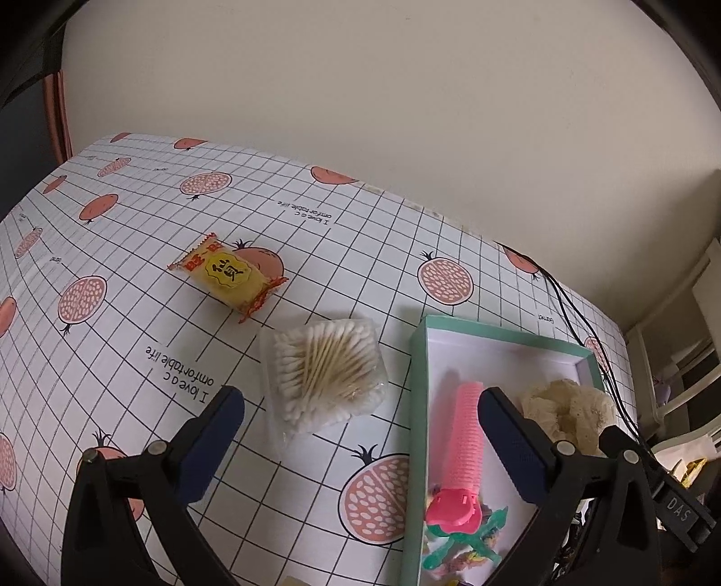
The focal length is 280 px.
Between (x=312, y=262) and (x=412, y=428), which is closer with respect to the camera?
(x=412, y=428)

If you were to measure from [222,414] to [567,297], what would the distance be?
404 millimetres

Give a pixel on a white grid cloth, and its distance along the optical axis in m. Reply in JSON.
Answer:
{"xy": [135, 316], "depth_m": 0.177}

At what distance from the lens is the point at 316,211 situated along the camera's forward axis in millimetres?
297

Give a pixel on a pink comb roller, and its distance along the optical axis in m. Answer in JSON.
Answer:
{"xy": [464, 433], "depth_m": 0.158}

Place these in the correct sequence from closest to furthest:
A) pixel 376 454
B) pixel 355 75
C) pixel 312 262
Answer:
pixel 376 454 → pixel 312 262 → pixel 355 75

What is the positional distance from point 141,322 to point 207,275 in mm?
74

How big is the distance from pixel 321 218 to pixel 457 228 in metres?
0.177

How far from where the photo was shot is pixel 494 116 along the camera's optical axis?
0.266m

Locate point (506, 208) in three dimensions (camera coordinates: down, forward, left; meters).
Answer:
(-0.151, 0.348, -0.219)

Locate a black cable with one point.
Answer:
(581,316)

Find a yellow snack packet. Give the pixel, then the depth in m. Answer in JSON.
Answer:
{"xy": [230, 275], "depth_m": 0.191}

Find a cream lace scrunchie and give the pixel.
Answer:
(568,410)

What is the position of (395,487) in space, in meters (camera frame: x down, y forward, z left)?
(0.117, 0.154, -0.024)

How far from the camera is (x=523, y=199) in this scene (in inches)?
12.94

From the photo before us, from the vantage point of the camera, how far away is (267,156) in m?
0.354

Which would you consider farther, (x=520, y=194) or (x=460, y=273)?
(x=520, y=194)

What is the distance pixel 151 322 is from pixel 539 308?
1.338 ft

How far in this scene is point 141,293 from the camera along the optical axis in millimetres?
190

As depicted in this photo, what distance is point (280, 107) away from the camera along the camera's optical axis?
0.335m

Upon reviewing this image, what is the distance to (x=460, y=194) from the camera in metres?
0.360

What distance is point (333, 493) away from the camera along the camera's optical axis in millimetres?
145

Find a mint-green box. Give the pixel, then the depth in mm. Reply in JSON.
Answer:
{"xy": [417, 361], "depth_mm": 198}
